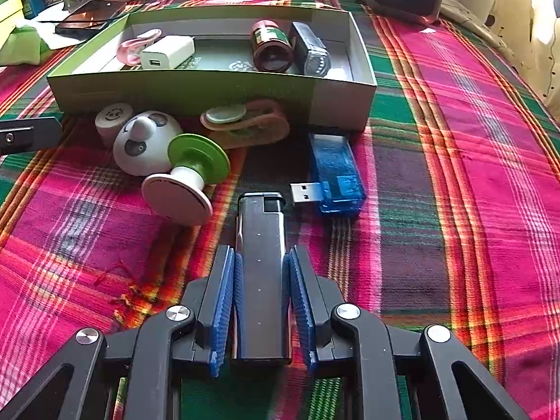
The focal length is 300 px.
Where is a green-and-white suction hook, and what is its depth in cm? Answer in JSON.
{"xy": [175, 197], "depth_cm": 12.3}
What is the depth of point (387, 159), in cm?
16.8
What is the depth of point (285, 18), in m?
0.266
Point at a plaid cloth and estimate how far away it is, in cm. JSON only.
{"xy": [484, 232], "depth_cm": 13.0}
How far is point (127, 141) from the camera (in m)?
0.155
